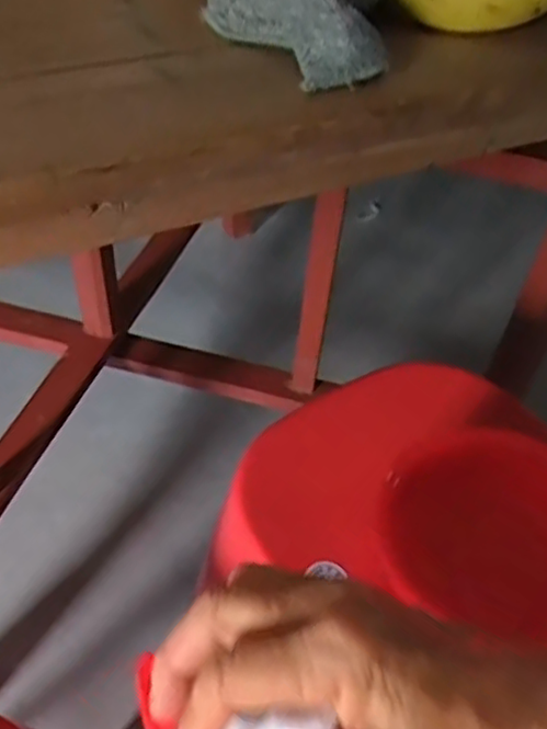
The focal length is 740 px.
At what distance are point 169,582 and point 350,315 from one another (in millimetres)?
645

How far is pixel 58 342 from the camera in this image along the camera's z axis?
43.09 inches

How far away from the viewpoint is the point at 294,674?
0.739 ft

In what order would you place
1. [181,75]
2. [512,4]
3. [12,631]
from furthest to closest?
[12,631] → [512,4] → [181,75]

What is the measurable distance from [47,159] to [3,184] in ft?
0.079

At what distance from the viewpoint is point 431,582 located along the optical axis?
574 millimetres

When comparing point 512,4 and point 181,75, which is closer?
point 181,75

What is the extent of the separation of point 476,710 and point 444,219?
1.441 metres

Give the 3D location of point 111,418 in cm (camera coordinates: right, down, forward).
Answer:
(-26.6, 9.0, 122.6)

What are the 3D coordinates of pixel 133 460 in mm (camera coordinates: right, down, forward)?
(-233, 162, 1240)

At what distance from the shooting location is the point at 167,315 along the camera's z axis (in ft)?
4.539

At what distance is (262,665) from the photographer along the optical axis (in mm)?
228

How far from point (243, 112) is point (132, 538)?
2.682 feet

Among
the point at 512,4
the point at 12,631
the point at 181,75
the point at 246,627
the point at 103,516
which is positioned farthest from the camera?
the point at 103,516

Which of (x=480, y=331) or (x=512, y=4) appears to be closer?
(x=512, y=4)

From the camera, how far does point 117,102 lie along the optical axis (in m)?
0.362

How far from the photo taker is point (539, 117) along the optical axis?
476 mm

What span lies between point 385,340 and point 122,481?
58.1 cm

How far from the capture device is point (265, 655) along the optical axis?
0.230 m

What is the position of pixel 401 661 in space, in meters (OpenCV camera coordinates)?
(0.040, 0.092, 0.225)

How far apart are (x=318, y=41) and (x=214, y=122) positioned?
0.268 feet

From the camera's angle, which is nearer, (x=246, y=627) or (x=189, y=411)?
(x=246, y=627)

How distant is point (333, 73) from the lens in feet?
1.293
